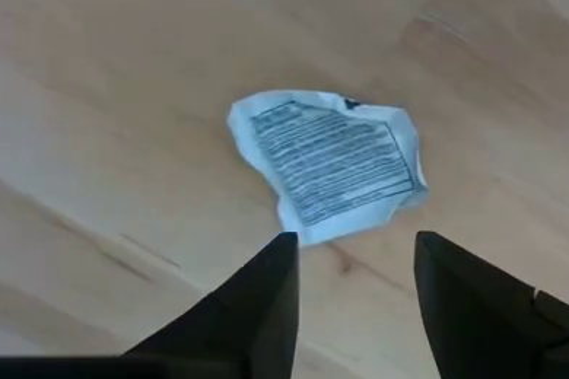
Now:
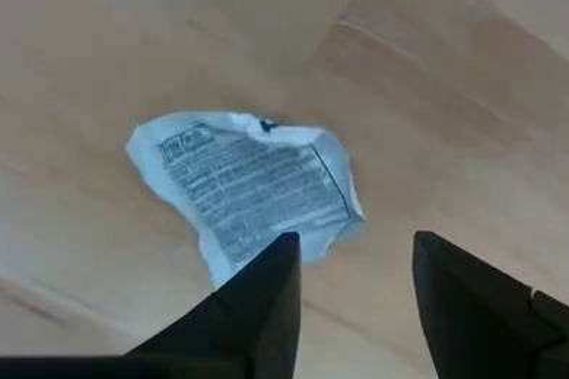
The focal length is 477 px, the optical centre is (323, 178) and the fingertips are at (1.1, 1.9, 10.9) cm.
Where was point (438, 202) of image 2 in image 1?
[491, 175]
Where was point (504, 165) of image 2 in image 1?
[550, 145]
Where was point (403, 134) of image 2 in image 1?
[466, 115]
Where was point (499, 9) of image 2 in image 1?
[560, 11]
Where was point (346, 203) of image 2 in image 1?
[411, 175]
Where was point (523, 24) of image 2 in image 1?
out of view
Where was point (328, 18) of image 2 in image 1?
[409, 12]
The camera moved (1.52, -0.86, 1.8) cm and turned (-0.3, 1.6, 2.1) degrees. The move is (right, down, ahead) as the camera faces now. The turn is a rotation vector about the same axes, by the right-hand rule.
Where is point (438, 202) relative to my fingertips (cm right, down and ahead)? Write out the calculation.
Same point in image 1: (491, 175)
Lens distortion: small
With the camera's turn undone = (491, 175) rotated by (0.3, -1.6, -2.1) degrees = (476, 167)
Shift in x = 476 - 438 = 38 px
Pixels from centre = 476 - 323 = 153 px
Depth = (focal length · move right - pixels from centre · move ahead) / shift = (477 · 1.52 - 153 · 1.8) / 38 = (725.04 - 275.4) / 38 = 449.64 / 38 = 11.8 cm
Right of the camera = (x - centre x) · depth / focal length = (438 - 323) · 11.8 / 477 = 2.8 cm
Down from the camera = (y - centre y) · depth / focal length = (202 - 178) · 11.8 / 477 = 0.6 cm
From the fingertips = (right, down, depth) - fingertips = (2.8, 0.6, 11.8) - (1.1, 1.9, 10.9) = (1.7, -1.3, 0.9) cm
Between the fingers? maybe
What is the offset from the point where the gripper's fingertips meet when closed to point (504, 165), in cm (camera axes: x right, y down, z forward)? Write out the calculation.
Same point in image 1: (550, 145)
Lens distortion: small
With the camera's turn undone = (550, 145) rotated by (0.3, -1.6, -2.1) degrees = (533, 135)
Shift in y = 135 - 165 = -30 px
Pixels from centre = 135 - 178 = -43 px
Depth = (focal length · move down - pixels from centre · move ahead) / shift = (477 · (-0.86) - (-43) · 1.8) / (-30) = (-410.22 - (-77.4)) / (-30) = -332.82 / (-30) = 11.1 cm
Right of the camera = (x - centre x) · depth / focal length = (504 - 323) · 11.1 / 477 = 4.2 cm
Down from the camera = (y - centre y) · depth / focal length = (165 - 178) · 11.1 / 477 = -0.3 cm
From the fingertips = (right, down, depth) - fingertips = (4.2, -0.3, 11.1) - (1.1, 1.9, 10.9) = (3.1, -2.2, 0.2) cm
Between the fingers? no
